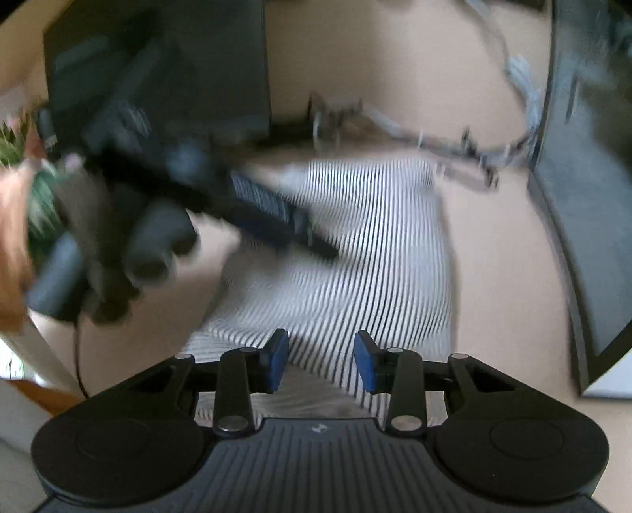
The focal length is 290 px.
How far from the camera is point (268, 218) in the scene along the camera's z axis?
0.509 ft

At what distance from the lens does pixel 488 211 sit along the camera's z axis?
327mm

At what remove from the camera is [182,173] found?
0.433ft

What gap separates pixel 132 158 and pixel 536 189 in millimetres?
449

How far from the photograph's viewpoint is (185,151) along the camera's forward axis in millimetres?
132

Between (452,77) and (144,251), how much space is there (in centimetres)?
49.1

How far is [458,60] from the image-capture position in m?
0.350

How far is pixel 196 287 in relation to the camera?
0.269 meters

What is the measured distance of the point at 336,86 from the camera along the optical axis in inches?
17.85

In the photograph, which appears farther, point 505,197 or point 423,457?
point 505,197

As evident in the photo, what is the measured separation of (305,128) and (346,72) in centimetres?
12.7

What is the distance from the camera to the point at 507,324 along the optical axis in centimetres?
20.9

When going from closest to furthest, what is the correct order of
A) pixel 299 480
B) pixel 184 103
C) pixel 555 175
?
pixel 299 480
pixel 555 175
pixel 184 103

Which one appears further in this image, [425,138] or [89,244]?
[425,138]

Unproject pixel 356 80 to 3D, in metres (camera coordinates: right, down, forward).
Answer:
(0.058, -0.329, 0.436)

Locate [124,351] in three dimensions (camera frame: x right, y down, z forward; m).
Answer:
(-0.178, 0.072, 0.217)

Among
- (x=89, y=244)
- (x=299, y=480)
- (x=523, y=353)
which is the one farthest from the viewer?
(x=523, y=353)

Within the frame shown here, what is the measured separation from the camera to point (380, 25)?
35.3 centimetres

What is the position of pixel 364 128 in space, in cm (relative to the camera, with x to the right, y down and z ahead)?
(7.3, -25.1, 47.8)

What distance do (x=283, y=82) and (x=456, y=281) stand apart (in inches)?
18.44

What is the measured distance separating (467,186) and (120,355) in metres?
0.457

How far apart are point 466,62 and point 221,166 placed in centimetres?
44.7

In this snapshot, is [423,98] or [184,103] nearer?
[184,103]
